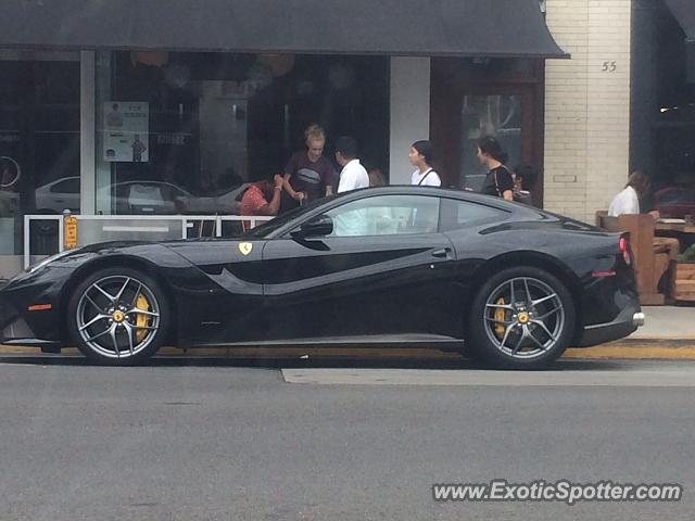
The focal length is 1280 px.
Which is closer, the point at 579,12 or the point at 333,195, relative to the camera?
the point at 333,195

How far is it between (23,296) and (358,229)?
245cm

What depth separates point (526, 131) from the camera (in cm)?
1456

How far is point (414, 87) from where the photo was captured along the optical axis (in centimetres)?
1443

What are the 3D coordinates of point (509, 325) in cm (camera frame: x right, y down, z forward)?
(117, 47, 926)

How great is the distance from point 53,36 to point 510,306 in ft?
19.1

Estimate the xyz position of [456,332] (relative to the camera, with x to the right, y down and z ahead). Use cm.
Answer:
(79, 52, 924)

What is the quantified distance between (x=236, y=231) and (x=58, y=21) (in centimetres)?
284

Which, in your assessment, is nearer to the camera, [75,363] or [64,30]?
[75,363]

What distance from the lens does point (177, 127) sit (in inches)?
564

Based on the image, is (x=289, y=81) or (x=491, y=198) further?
(x=289, y=81)

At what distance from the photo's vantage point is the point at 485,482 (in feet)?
19.8

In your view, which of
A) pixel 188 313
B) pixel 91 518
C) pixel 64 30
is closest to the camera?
pixel 91 518

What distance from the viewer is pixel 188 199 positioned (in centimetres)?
1430

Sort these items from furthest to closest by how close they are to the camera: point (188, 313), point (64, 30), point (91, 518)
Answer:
point (64, 30), point (188, 313), point (91, 518)

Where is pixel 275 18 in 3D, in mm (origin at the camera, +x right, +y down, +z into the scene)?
(-734, -2454, 13031)

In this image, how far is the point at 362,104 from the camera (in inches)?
570

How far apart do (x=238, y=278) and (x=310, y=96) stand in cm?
563

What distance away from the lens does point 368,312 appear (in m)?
9.19

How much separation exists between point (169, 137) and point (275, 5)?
82.9 inches

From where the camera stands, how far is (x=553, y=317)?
30.5 feet

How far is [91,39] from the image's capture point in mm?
12617

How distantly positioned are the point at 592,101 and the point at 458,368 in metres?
5.74
